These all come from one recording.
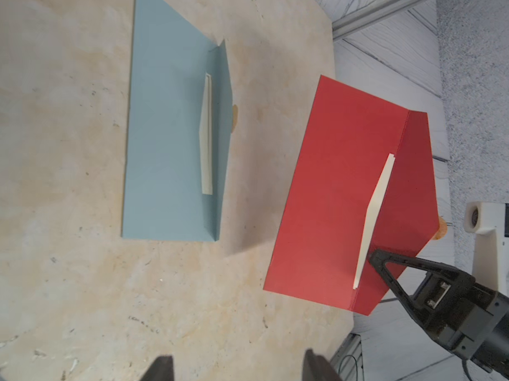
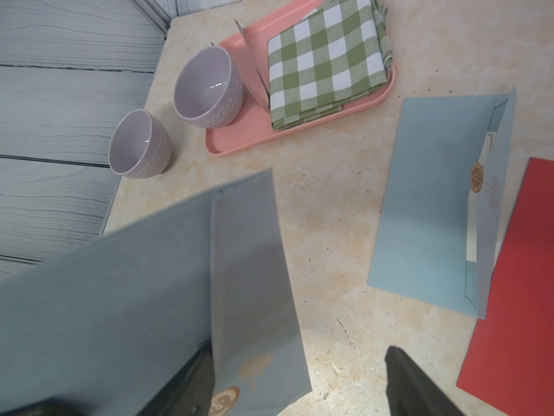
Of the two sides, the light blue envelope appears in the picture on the right.
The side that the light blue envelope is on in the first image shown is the left.
